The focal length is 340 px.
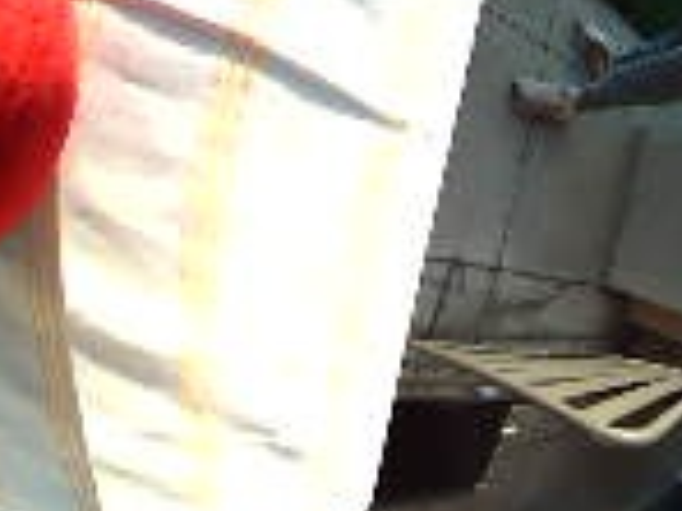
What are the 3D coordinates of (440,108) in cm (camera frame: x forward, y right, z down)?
(14.1, 4.1, -6.5)

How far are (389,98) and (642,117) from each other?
1.691 metres

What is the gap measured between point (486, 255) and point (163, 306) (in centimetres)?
102.3

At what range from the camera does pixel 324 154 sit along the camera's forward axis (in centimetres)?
13.4

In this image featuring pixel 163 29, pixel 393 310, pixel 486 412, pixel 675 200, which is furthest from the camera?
pixel 675 200

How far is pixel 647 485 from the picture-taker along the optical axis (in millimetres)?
2231

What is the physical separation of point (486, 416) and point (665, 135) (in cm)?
140.3

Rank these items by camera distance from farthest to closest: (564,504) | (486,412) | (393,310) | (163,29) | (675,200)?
(564,504) → (675,200) → (486,412) → (393,310) → (163,29)

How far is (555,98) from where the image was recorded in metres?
0.882

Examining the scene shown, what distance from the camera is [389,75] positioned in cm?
13.2

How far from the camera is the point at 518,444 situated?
1.303 metres

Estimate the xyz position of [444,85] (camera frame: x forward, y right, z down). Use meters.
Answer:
(0.138, 0.042, -0.076)

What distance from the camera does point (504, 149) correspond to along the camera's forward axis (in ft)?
3.094

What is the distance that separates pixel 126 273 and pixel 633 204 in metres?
1.648

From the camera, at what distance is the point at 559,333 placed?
1203 millimetres

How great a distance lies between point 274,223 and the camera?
0.135 metres

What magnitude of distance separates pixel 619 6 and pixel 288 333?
5.793 ft

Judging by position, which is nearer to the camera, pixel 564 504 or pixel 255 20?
pixel 255 20

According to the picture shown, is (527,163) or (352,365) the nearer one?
(352,365)

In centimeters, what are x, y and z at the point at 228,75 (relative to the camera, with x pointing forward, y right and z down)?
(11.8, -4.3, -6.4)

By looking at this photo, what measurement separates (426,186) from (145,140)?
0.112 metres

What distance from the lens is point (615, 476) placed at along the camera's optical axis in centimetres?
181.2

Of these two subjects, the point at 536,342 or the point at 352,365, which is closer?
the point at 352,365
